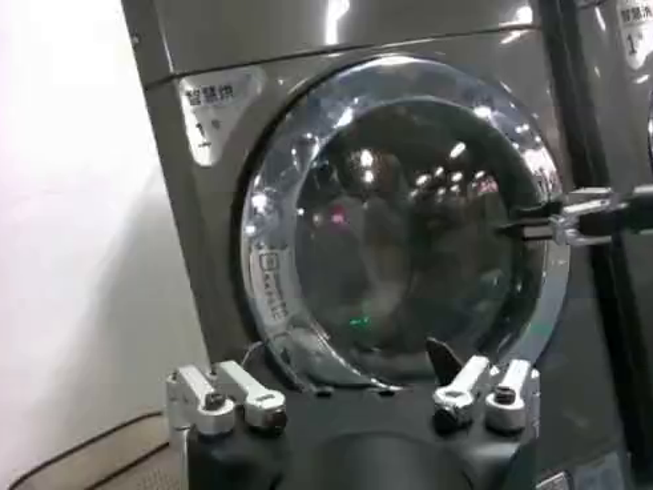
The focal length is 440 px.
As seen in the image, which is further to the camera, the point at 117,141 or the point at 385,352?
the point at 117,141

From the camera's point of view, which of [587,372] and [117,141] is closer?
[587,372]

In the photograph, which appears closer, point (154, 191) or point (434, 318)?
point (434, 318)

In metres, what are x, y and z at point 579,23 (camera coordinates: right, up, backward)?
(0.461, 0.404, -0.796)

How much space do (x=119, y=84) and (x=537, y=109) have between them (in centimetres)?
128.6

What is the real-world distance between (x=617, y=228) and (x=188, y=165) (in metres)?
0.51

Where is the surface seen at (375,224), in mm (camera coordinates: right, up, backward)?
(78, 33, -696)

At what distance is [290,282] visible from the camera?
0.61 meters

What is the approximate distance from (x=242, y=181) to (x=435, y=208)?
1.049ft

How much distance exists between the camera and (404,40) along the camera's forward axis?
67.1 centimetres

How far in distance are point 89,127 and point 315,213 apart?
1.09 metres

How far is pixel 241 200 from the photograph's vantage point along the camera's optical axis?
1.981 ft

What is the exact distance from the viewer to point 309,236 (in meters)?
0.67

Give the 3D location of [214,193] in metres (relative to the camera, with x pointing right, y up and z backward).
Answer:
(-0.154, 0.071, -0.604)

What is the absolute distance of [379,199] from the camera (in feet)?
2.30

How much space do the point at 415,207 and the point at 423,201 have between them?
16 millimetres

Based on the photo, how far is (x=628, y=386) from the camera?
33.40 inches

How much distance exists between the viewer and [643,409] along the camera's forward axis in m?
0.85

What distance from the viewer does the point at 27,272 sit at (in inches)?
52.23

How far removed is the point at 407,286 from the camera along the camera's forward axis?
71.5cm

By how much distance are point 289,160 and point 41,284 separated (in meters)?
1.13
